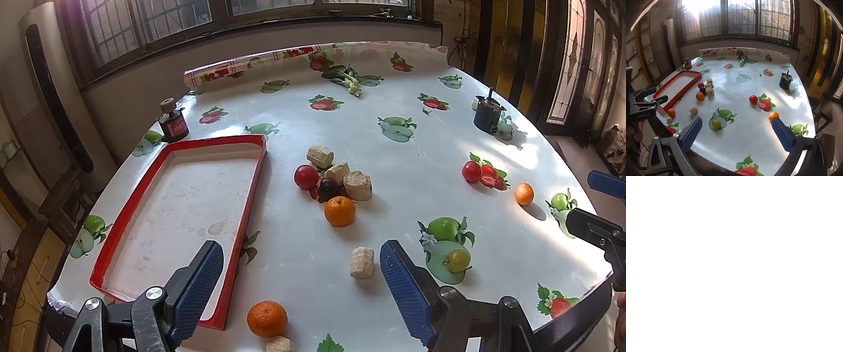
Estimate depth: the black cup at pixel <785, 81>. Give it in centimeters. A rough figure will do. Number only.
34
Estimate depth: point <672, 73>. Give it in centimeters. A rough figure will do. Number only.
50
Estimate depth: point <739, 40>. Give it in centimeters. A rough figure will do. Number only.
124
Estimate depth: point <768, 56>. Give it in centimeters. A rough figure will do. Number only.
65
Estimate depth: point <705, 138>. Give it in centimeters. A rough figure will do. Number only.
21
Estimate depth: point <703, 41>. Give it in centimeters. A rough figure will do. Number only.
141
